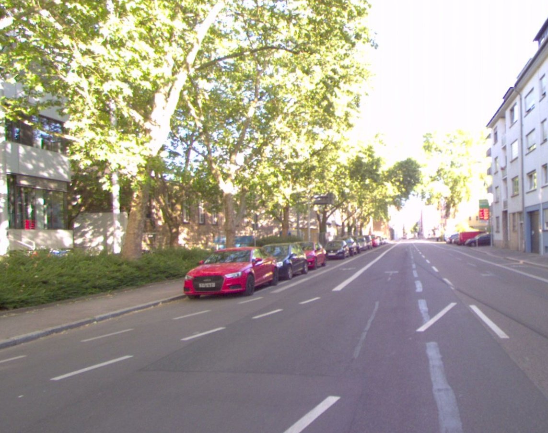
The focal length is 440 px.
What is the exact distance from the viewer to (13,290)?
12.2 m

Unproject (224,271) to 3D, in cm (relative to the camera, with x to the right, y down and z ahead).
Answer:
(-117, 157, 1320)

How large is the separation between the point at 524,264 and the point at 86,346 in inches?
805

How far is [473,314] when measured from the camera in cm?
815

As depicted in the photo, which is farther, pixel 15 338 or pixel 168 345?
pixel 15 338

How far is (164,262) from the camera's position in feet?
57.6

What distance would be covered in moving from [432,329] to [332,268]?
54.6 ft

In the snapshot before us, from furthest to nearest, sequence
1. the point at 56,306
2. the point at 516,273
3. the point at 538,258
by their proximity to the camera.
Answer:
1. the point at 538,258
2. the point at 516,273
3. the point at 56,306

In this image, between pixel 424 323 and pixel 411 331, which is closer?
pixel 411 331

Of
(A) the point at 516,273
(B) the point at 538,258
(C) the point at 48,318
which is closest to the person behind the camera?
(C) the point at 48,318

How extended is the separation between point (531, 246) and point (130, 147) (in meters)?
26.1

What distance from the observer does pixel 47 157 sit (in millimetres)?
31431

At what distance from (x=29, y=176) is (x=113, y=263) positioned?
1693cm

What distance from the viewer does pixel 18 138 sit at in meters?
30.0

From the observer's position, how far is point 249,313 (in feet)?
35.2

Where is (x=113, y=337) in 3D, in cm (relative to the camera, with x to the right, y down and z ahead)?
(-276, 230, 930)

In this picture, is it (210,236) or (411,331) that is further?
(210,236)

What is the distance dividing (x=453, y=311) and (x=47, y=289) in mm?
9996

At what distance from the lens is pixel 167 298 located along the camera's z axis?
557 inches

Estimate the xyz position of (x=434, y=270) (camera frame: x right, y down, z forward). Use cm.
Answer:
(721, 242, 1839)

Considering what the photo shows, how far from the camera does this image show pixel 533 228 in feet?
90.0

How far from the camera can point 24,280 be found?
1292 cm

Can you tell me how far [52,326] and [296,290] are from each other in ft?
21.2
